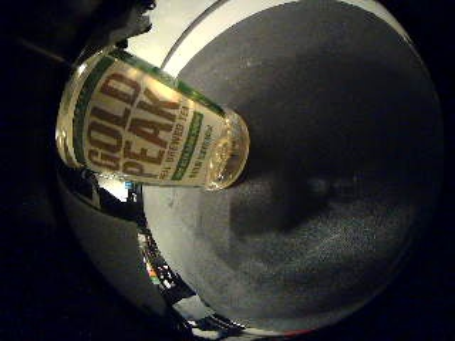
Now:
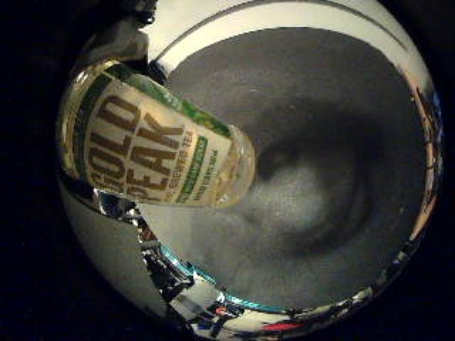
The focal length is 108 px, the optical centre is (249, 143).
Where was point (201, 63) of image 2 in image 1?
[189, 68]
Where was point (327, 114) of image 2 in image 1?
[304, 52]
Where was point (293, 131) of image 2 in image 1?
[255, 85]
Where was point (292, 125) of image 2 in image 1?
[254, 80]
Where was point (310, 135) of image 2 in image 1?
[280, 81]
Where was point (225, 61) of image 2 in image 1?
[205, 58]
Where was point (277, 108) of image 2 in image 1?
[239, 71]
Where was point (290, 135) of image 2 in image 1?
[252, 91]
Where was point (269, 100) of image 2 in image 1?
[232, 68]
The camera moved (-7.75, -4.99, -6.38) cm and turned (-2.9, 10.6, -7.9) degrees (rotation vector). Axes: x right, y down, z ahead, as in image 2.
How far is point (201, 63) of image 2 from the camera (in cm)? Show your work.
Same point in image 1: (189, 68)
Lens distortion: too large to triangulate
Estimated depth ≈ 39.0 cm
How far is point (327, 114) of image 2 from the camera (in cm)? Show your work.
Same point in image 1: (304, 52)
Lens distortion: too large to triangulate
Estimated depth ≈ 16.0 cm
